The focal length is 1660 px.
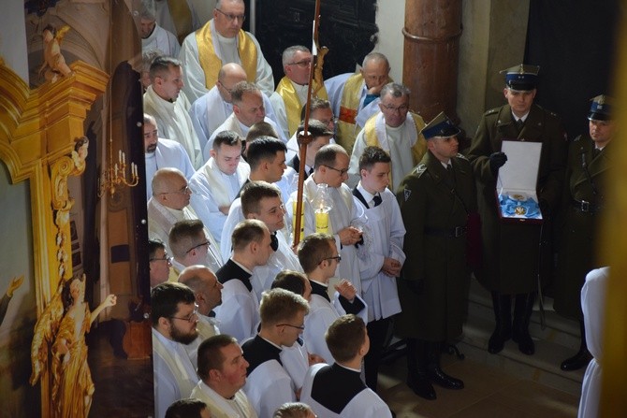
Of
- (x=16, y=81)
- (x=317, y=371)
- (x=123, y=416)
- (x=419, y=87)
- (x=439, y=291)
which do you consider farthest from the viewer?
(x=419, y=87)

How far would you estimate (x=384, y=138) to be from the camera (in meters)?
13.1

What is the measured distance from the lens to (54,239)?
4.75 metres

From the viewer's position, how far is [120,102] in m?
4.79

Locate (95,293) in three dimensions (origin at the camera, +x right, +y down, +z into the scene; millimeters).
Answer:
(-656, 254, 5000)

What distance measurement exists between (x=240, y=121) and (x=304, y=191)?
1.91 metres

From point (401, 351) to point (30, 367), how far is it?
27.6 ft

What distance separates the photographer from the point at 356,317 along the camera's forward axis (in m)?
7.61

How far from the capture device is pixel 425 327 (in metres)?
12.0

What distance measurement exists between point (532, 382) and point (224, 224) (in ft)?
10.3

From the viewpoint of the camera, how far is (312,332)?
29.9 feet

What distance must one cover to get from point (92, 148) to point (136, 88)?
225mm

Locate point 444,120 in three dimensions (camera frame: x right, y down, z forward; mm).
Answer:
(910, -620, 11555)

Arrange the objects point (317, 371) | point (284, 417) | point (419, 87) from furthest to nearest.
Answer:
point (419, 87) → point (317, 371) → point (284, 417)

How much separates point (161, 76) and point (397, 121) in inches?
78.7

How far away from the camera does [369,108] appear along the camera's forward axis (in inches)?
562

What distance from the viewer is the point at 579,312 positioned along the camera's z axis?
12.5 m

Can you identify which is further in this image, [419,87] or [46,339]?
[419,87]

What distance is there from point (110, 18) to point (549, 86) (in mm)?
9891

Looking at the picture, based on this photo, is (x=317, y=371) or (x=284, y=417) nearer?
(x=284, y=417)

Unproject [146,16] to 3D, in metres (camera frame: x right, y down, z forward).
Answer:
(-1.52, -1.75, 15.03)

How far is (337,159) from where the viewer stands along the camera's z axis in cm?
1068
